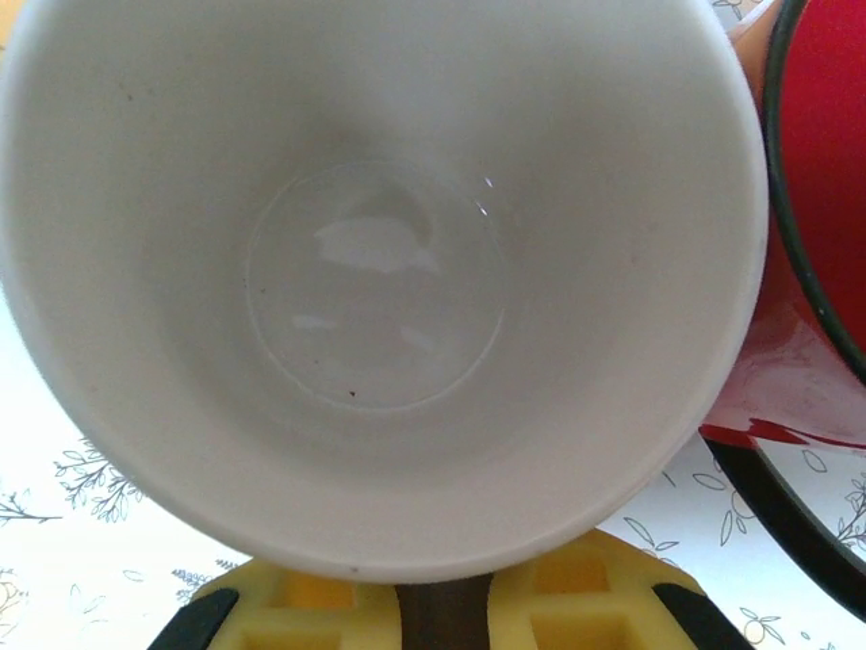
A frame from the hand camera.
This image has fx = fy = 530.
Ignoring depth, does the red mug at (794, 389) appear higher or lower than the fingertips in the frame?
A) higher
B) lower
A) higher

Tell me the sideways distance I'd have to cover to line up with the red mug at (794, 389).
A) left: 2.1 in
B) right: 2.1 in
B) right: 2.1 in

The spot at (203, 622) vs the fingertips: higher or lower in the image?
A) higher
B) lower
B) lower

